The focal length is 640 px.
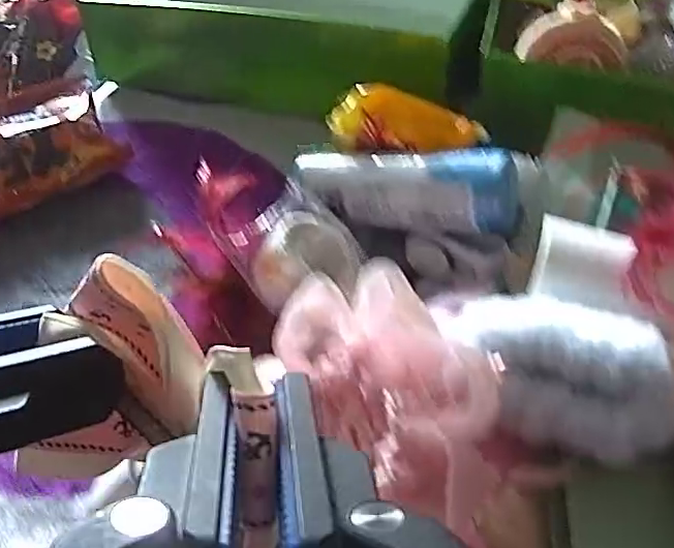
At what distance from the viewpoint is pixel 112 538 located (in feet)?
0.234

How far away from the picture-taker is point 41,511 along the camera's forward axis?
21.3 centimetres

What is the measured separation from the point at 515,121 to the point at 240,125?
17.0 centimetres

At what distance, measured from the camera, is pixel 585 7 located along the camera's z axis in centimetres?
30.2

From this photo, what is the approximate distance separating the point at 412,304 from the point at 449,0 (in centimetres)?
38.9

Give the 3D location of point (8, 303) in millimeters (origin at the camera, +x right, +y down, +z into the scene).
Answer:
(-163, 17, 287)

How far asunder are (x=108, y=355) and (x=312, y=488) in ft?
0.195

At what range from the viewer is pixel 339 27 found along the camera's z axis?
0.339 meters

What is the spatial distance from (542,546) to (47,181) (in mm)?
310

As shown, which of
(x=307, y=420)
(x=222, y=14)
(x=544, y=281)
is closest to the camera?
(x=307, y=420)

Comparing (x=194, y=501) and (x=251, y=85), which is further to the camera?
(x=251, y=85)

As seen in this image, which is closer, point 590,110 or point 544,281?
point 544,281

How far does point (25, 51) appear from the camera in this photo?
679 millimetres

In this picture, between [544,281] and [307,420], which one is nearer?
[307,420]

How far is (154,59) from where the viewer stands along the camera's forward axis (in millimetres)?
408

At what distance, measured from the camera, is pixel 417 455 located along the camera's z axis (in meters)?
0.173

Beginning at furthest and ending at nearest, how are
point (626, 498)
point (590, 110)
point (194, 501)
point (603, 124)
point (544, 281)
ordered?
point (590, 110) → point (603, 124) → point (544, 281) → point (626, 498) → point (194, 501)

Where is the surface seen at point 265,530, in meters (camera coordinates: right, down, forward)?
(-0.012, 0.046, 0.106)

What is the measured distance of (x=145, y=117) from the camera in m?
0.406

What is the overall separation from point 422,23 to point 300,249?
32.3cm

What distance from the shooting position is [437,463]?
170mm

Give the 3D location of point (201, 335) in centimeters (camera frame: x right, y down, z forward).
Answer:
(-5.5, 2.6, 25.6)

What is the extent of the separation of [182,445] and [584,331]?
0.134m
